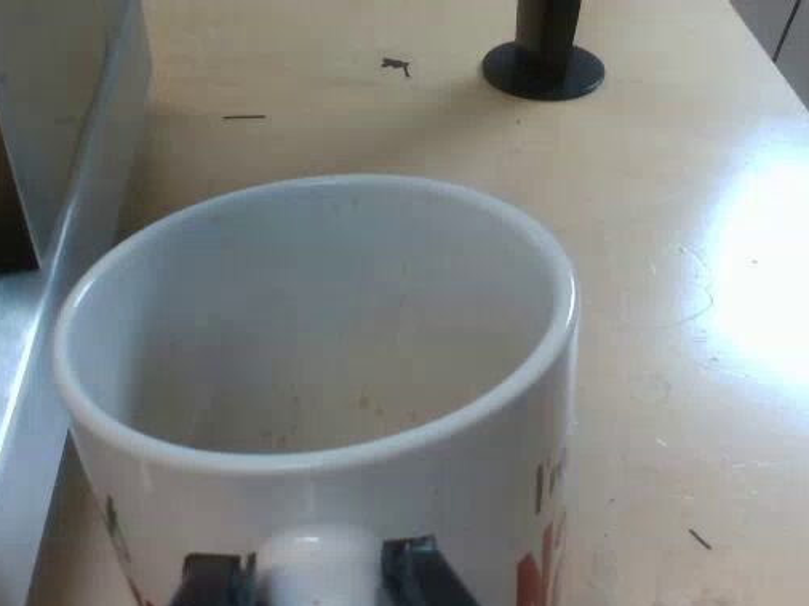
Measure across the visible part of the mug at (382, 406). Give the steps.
Real size ~ 8.1 cm
Edges: (57, 385), (569, 419)
Size in the image = sqrt((569 - 57)**2 + (419 - 385)**2) = 513 px
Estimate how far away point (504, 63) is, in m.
0.426
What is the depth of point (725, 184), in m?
0.355
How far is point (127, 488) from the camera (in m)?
0.142
